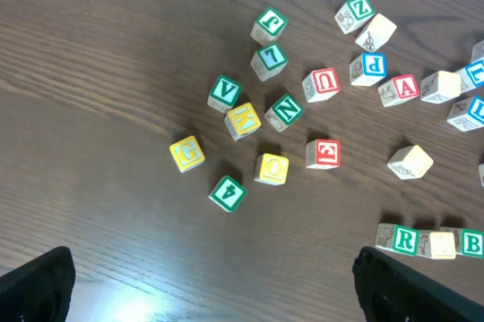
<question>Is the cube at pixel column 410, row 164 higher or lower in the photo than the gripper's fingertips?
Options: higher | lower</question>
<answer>higher</answer>
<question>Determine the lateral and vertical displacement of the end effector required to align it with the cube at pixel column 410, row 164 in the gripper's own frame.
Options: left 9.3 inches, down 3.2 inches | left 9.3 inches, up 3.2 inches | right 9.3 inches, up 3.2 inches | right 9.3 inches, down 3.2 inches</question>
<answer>right 9.3 inches, down 3.2 inches</answer>
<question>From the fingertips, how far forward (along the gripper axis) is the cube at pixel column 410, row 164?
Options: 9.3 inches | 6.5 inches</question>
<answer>9.3 inches</answer>
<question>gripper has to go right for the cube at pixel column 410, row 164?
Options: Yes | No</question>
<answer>Yes</answer>
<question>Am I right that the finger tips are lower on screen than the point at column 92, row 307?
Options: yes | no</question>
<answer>no</answer>
